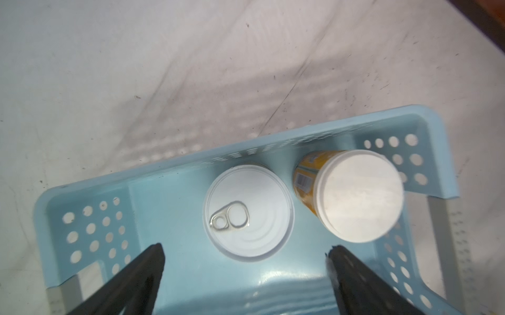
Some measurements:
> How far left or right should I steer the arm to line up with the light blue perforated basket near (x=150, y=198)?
11.4 cm left, more or less.
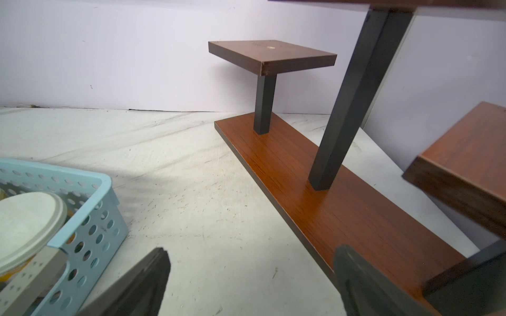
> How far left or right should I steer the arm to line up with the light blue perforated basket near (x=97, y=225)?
14.0 cm left, more or less.
